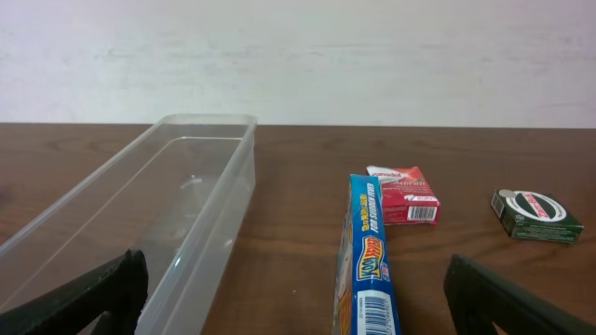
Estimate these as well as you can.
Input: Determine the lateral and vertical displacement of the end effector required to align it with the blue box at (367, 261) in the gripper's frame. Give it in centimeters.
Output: 4.1 centimeters right, then 5.1 centimeters down
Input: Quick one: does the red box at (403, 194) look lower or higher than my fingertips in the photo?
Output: higher
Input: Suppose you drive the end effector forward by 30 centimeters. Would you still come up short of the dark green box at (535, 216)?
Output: no
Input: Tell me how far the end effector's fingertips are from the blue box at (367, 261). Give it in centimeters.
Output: about 9.2 centimeters
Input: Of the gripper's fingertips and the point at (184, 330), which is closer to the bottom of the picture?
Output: the point at (184, 330)
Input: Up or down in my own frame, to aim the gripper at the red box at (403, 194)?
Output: down
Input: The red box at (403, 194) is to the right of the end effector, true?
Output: yes
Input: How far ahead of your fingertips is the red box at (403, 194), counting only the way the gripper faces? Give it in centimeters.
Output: about 23.1 centimeters
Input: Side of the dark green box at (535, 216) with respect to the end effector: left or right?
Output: right
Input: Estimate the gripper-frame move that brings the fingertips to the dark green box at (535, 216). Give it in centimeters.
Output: 25.8 centimeters right, then 11.2 centimeters down, then 20.2 centimeters forward
